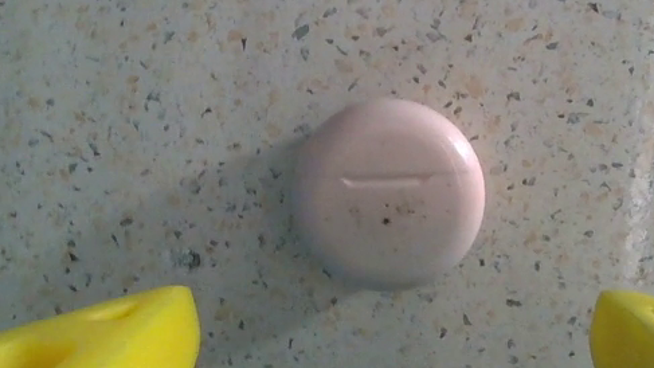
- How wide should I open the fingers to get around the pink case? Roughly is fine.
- 48 millimeters
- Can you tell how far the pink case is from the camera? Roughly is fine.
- 125 millimeters
